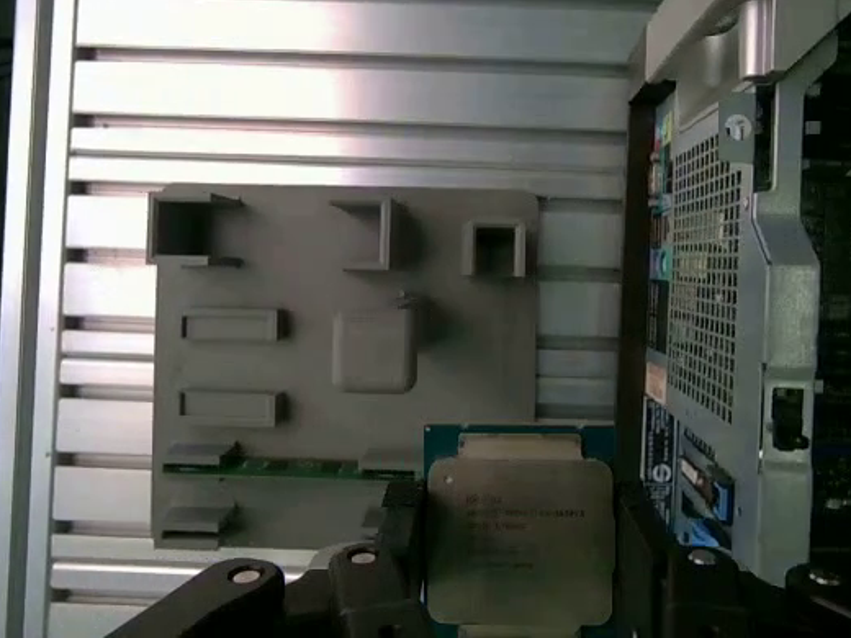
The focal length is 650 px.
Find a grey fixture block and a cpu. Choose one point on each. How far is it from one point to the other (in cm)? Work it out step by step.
Grey fixture block: at (344, 344), depth ≈ 23.0 cm
Cpu: at (516, 507), depth ≈ 14.8 cm
Offset in the image plane ≈ 6.2 cm
Depth offset = 23.0 - 14.8 = 8.2 cm
Total distance = √(offset in the image plane² + depth offset²) = √(6.2² + 8.2²) = 10.3 cm
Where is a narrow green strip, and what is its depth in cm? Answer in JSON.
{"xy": [285, 465], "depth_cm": 36.0}
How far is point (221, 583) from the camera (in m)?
0.100
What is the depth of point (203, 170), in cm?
37.9
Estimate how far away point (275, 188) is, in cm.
37.3
